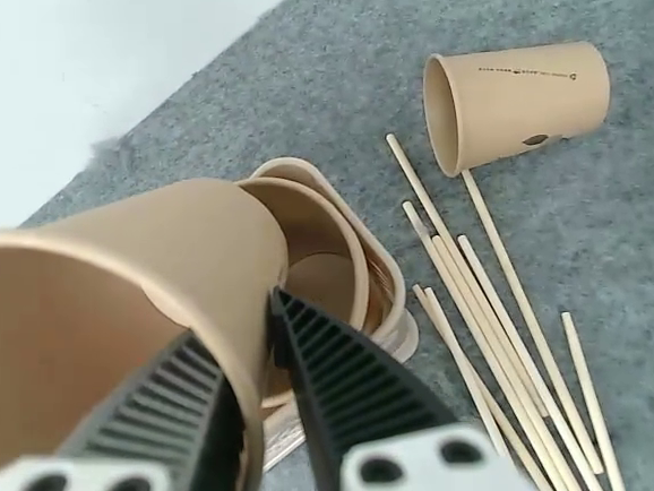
(1) To pick up the tan paper cup at pixel (496, 105), how wide is it across in cm? Just the number.
Solution: 5.7
(2) Give the depth of the tan paper cup at pixel (496, 105) relative to the camera. Measure in cm. Just the number.
Solution: 27.6
